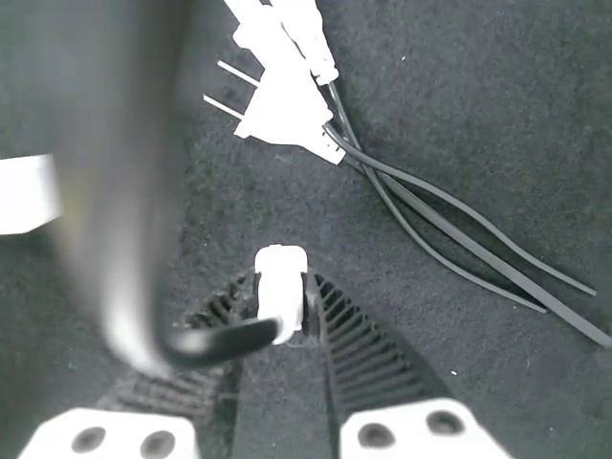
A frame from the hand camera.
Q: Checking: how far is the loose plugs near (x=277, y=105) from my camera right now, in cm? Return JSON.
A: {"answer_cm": 15.1}
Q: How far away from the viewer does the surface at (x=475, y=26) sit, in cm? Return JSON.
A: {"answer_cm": 15.0}
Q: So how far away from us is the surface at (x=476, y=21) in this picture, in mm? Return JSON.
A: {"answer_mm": 149}
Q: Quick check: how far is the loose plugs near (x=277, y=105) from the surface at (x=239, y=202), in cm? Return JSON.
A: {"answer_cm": 4.0}
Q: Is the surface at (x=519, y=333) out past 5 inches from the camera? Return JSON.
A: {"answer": true}
